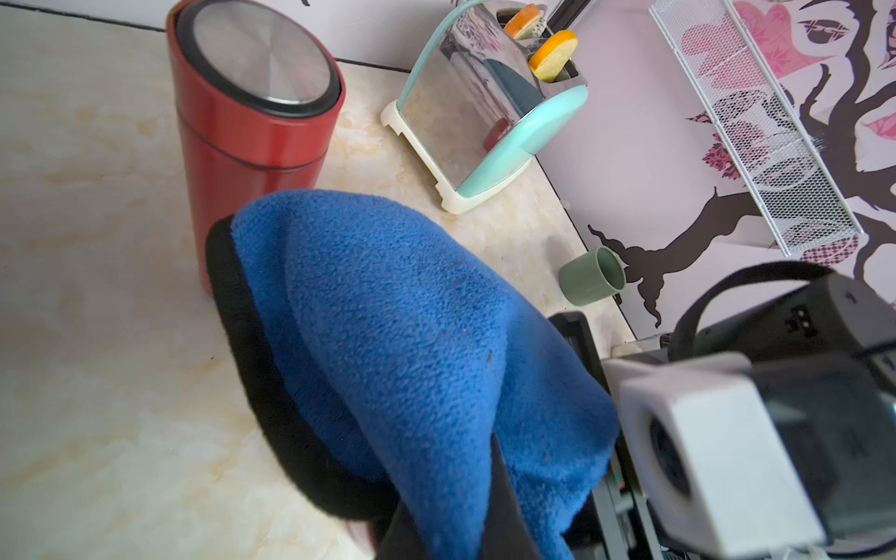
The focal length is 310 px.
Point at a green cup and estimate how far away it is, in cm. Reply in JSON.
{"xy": [592, 276], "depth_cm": 51.1}
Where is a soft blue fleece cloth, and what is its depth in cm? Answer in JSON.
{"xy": [418, 358], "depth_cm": 7.4}
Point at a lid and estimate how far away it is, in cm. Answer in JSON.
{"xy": [256, 55], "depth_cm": 12.3}
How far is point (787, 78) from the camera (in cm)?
45.7
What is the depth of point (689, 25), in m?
0.517
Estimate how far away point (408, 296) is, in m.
0.085
